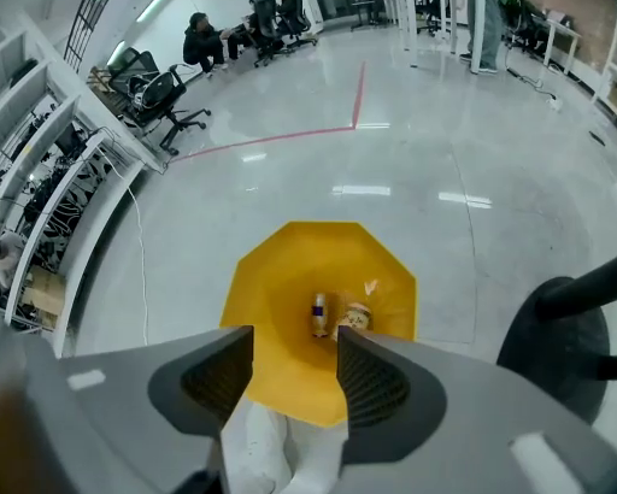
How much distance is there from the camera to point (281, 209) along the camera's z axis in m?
0.636

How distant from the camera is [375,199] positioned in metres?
0.549

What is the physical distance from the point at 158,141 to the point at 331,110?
197.7 centimetres

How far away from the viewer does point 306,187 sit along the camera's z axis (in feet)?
2.127

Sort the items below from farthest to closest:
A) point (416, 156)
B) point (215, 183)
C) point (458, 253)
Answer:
point (215, 183) → point (416, 156) → point (458, 253)

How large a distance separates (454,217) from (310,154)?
590 mm

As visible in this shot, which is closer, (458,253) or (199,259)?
(458,253)

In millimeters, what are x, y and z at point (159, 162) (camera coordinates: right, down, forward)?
(-1456, -832, 1360)

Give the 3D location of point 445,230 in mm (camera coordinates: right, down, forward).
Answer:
(384, -43, 446)

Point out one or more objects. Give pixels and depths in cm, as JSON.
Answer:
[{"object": "floor", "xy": [417, 168], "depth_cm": 55.3}, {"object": "cup", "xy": [357, 319], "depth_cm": 36.7}, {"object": "yellow bin", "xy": [272, 288], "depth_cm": 29.7}, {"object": "bottle", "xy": [319, 315], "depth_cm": 39.6}]

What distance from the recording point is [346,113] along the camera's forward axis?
80.5 cm

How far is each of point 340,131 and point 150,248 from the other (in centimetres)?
115.5

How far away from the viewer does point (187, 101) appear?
201.2 cm

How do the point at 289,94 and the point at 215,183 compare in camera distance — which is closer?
the point at 215,183

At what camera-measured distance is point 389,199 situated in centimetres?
53.5

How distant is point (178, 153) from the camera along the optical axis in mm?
1282

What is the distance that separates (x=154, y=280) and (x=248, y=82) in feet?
8.414

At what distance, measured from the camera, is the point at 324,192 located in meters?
0.614
